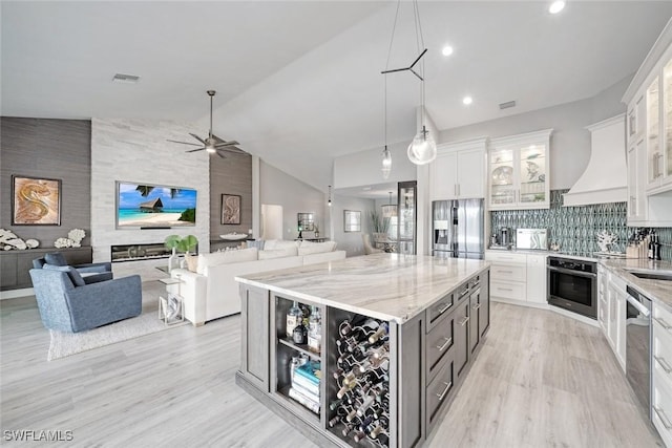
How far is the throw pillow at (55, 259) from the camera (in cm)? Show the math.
Opposite edges: (44, 259), (65, 259)
True size: about 34.6 cm
Size in pixels = 65 - 44 = 21 px
Focal length: about 280 px
Distance from the camera = focal length * true size / size in pixels = 280 * 34.6 / 21 = 461.3 cm
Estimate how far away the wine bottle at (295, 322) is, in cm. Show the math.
Opposite edges: (295, 301), (293, 338)
True size: about 25.3 cm
Size in pixels = sqrt((295 - 293)^2 + (338 - 301)^2) = 37 px
Distance from the camera = focal length * true size / size in pixels = 280 * 25.3 / 37 = 191.5 cm
